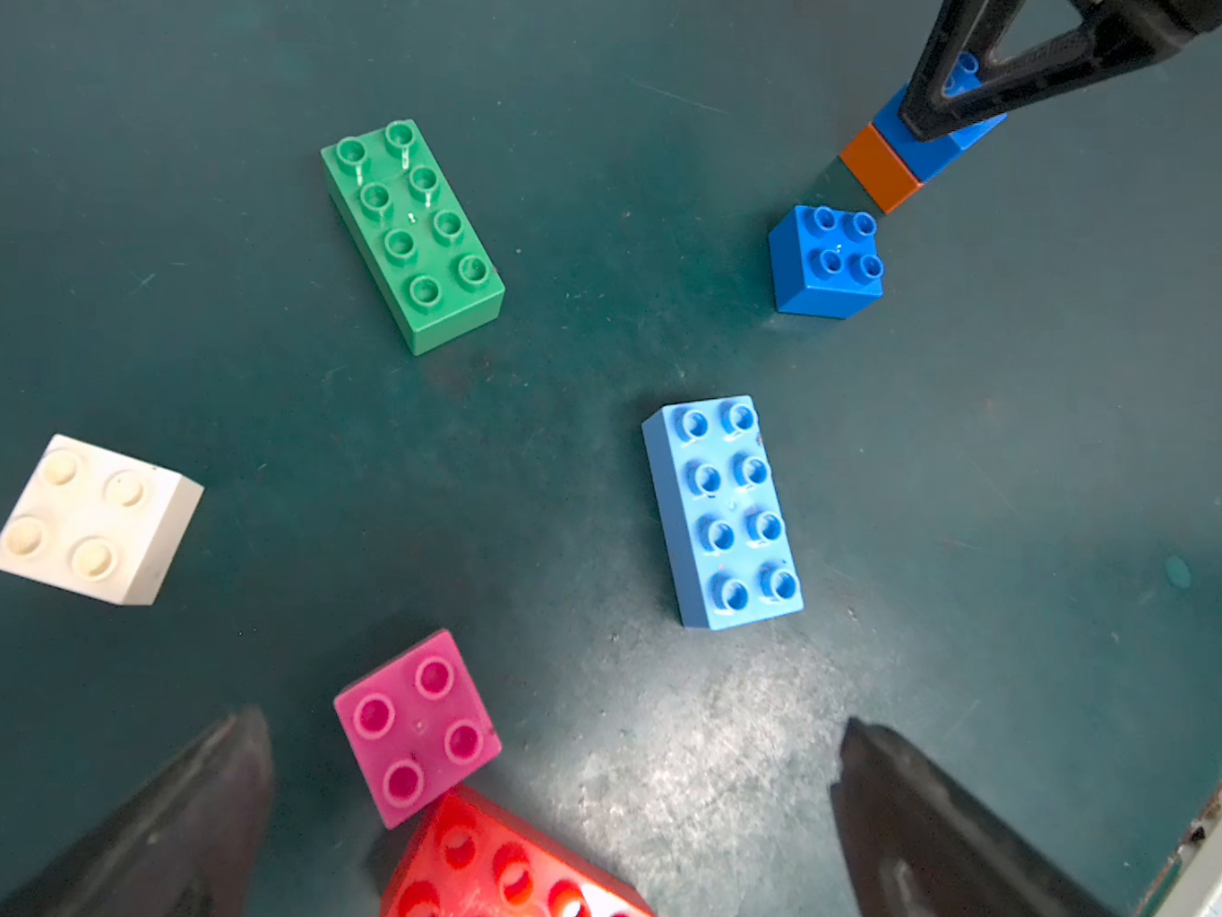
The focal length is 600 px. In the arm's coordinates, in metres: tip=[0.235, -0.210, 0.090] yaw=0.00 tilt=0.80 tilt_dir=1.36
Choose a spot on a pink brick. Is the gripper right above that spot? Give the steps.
Pink brick: at (418, 729)
Where the gripper would land: (496, 704)
Error right in the image ≈ -0.022 m
Error up in the image ≈ -0.003 m
Image right, in the arm's axes = (cos(yaw), sin(yaw)) = (cos(0.00), sin(0.00)) = (1.000, 0.000)
Image up, in the arm's axes = (-sin(yaw), cos(yaw)) = (0.000, 1.000)
Move = error right * image right + error up * image up = -0.022 * (1.000, 0.000) + (-0.003) * (0.000, 1.000) = (-0.022, -0.003) m
Target = tip + move = (0.235, -0.210) + (-0.022, -0.003) = (0.213, -0.213) m
Length of the move = sqrt((-0.022)^2 + (-0.003)^2) = 0.022 m
Lined up (within 0.02 m)? 0.022 >= 0.02, so no
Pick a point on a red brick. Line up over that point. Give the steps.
Red brick: at (513, 894)
Where the gripper would land: (496, 704)
Error right in the image ≈ 0.002 m
Error up in the image ≈ -0.037 m
Image right, in the arm's axes = (cos(yaw), sin(yaw)) = (cos(0.00), sin(0.00)) = (1.000, 0.000)
Image up, in the arm's axes = (-sin(yaw), cos(yaw)) = (0.000, 1.000)
Move = error right * image right + error up * image up = 0.002 * (1.000, 0.000) + (-0.037) * (0.000, 1.000) = (0.002, -0.037) m
Target = tip + move = (0.235, -0.210) + (0.002, -0.037) = (0.237, -0.247) m
Length of the move = sqrt(0.002^2 + (-0.037)^2) = 0.037 m
Lined up to begin with (within 0.02 m)? 0.037 >= 0.02, so no
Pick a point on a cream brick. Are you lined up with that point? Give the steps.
Cream brick: at (93, 516)
Where the gripper would land: (496, 704)
Error right in the image ≈ -0.101 m
Error up in the image ≈ 0.043 m
Image right, in the arm's axes = (cos(yaw), sin(yaw)) = (cos(0.00), sin(0.00)) = (1.000, 0.000)
Image up, in the arm's axes = (-sin(yaw), cos(yaw)) = (0.000, 1.000)
Move = error right * image right + error up * image up = -0.101 * (1.000, 0.000) + 0.043 * (0.000, 1.000) = (-0.101, 0.043) m
Target = tip + move = (0.235, -0.210) + (-0.101, 0.043) = (0.134, -0.167) m
Length of the move = sqrt((-0.101)^2 + 0.043^2) = 0.110 m
Lined up (within 0.02 m)? 0.110 >= 0.02, so no
